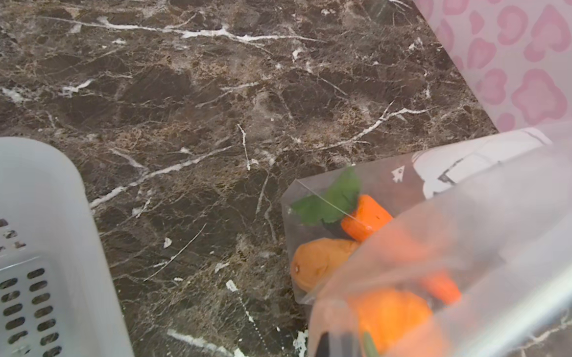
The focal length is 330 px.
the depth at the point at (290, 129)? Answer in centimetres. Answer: 40.4 cm
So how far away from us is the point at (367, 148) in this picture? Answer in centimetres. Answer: 42.0 cm
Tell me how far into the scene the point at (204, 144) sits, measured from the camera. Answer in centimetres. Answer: 37.1 cm
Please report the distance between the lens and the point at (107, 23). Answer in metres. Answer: 0.402 m
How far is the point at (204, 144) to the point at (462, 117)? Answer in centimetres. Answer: 39.3 cm
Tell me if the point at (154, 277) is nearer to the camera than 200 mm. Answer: No
